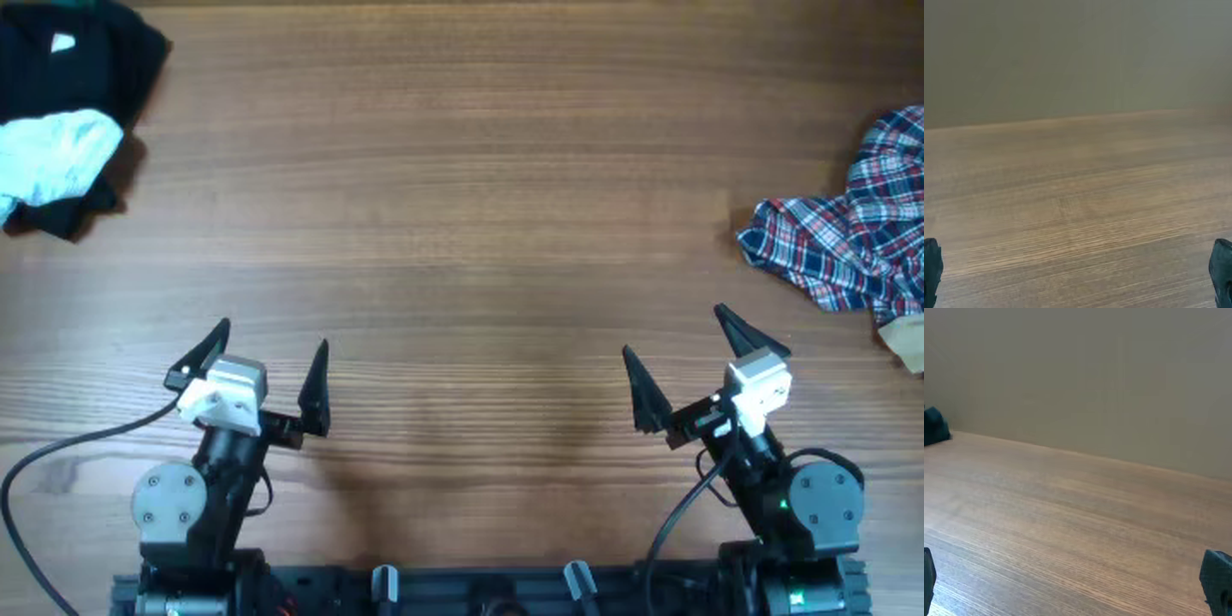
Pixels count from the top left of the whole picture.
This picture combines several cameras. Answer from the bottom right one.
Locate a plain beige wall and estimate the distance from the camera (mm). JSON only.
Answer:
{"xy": [1145, 376], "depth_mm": 559}

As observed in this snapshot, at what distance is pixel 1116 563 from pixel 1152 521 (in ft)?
0.37

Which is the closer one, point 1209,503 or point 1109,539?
point 1109,539

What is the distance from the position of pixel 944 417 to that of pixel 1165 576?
76.6cm

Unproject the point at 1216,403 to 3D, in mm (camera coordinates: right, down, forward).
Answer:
(263, -111, 526)

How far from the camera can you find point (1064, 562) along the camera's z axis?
0.35m

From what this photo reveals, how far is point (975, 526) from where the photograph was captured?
415 millimetres

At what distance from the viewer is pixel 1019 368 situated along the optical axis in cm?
66.9

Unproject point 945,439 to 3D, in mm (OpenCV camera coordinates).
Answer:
(-364, -62, 757)

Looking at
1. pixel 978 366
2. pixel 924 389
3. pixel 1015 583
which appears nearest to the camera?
pixel 1015 583

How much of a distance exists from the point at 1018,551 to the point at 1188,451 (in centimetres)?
40.2

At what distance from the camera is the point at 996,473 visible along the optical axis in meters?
0.58

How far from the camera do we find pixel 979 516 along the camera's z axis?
0.44m

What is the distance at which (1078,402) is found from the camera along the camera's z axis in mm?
641

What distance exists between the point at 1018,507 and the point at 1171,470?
339 mm

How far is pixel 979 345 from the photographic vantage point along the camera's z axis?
2.261 ft

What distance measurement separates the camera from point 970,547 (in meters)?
0.37

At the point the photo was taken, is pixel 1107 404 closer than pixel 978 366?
Yes
